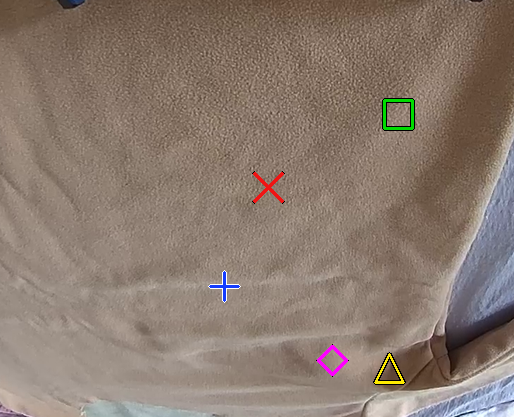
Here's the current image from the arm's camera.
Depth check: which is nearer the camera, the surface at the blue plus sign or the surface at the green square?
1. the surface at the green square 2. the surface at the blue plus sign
1
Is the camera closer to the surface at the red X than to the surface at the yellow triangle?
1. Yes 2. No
1
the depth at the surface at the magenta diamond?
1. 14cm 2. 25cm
2
